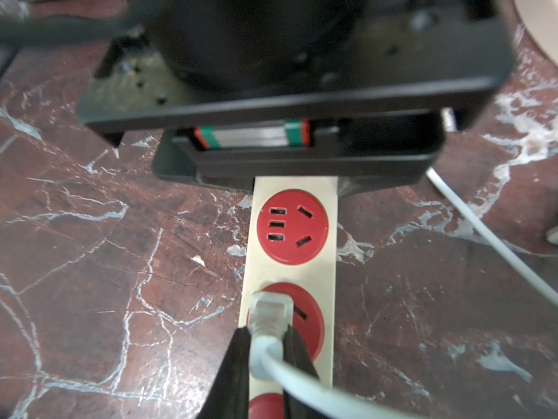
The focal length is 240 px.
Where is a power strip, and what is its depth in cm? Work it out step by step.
Position in the image: (314, 275)
Opposite edges: (243, 278), (335, 281)
Size in pixels = √((335 − 243)² + (281 − 278)²) = 92 px
True size ≈ 4.5 cm
Distance from the camera = focal length × true size / size in pixels = 240 × 4.5 / 92 = 11.7 cm
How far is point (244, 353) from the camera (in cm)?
7.5
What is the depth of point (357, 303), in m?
0.141
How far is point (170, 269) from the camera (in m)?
0.155
